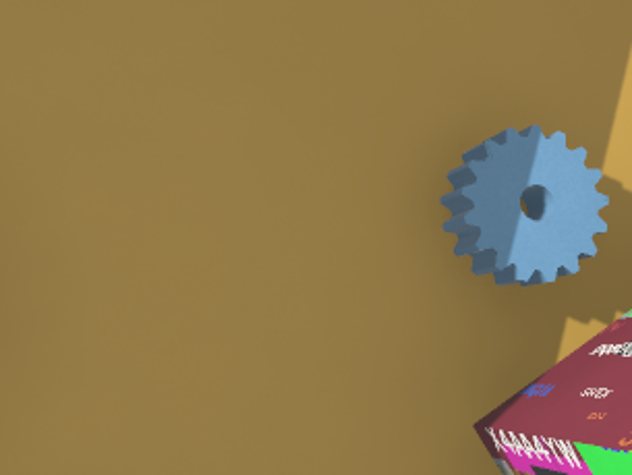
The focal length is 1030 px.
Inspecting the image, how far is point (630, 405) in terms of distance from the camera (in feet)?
0.61

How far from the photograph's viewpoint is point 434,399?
0.23 m

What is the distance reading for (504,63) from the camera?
0.25 metres

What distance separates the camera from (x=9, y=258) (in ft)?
0.71

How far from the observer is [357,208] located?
9.28 inches

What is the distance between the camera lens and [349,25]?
0.788 ft

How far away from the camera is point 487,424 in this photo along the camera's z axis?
0.751ft

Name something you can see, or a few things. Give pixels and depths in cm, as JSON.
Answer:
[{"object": "gear", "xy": [546, 200], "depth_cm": 23.5}]

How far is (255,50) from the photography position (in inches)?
9.23
